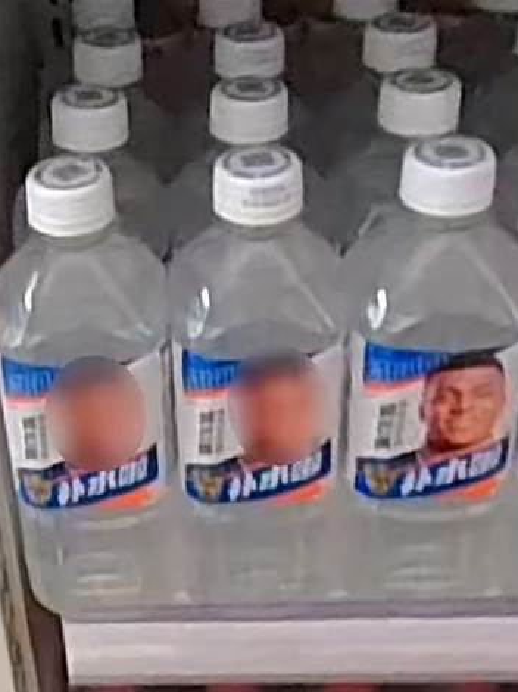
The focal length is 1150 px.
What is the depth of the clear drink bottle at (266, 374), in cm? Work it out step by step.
Endpoints: (249, 145), (272, 603)
Actual size ≈ 17.8 cm
Apparent size = √((272 - 249)² + (603 - 145)²) = 459 px
Depth = focal length × actual size / apparent size = 1150 × 17.8 / 459 = 44.6 cm
